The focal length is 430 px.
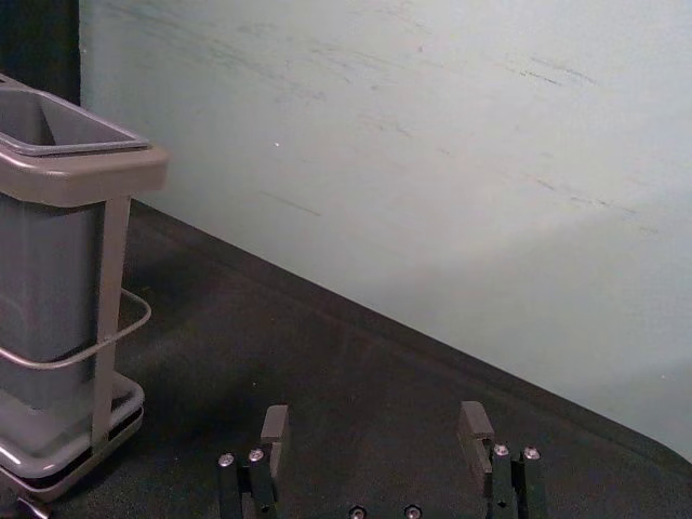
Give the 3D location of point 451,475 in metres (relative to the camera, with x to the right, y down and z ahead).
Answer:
(0.072, 0.147, 0.289)

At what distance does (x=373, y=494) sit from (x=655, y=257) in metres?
0.573

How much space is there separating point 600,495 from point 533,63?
1.698 feet

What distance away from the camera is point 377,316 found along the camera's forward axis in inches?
16.68

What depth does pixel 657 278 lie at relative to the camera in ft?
2.032

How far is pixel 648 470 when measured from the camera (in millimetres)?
345

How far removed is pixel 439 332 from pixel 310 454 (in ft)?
1.733

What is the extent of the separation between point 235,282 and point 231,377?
0.122m

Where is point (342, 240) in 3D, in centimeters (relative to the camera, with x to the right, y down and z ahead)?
(-0.5, -3.6, 76.0)

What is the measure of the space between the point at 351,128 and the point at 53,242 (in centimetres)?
58.2

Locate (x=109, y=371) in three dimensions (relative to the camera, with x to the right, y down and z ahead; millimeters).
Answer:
(-113, 53, 203)

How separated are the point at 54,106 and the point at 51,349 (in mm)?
104

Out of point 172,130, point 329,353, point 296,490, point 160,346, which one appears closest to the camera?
point 296,490

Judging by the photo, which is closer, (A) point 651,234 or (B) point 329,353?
(B) point 329,353

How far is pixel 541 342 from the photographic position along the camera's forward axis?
714 mm

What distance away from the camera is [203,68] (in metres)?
0.720

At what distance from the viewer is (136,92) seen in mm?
775

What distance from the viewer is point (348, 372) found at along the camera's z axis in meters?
0.346

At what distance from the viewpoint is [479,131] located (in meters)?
0.624

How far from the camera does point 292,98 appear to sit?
693mm

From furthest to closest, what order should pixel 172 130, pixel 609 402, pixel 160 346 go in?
1. pixel 172 130
2. pixel 609 402
3. pixel 160 346

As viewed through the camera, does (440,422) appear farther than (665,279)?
No

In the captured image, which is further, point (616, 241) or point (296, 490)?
point (616, 241)
